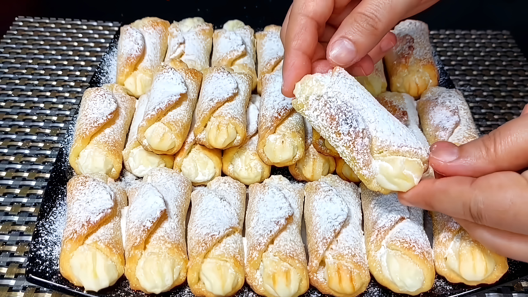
Taking depth into account, the white cream filling near column 397, row 172 and the cream-filled pastry near column 361, row 130 are 2.7 centimetres apart.
The cream-filled pastry near column 361, row 130 has a depth from the camera of 27.6 centimetres.
In this photo, of the white cream filling near column 397, row 172 and the spot at column 193, row 90, the one closer to the camera is the white cream filling near column 397, row 172.
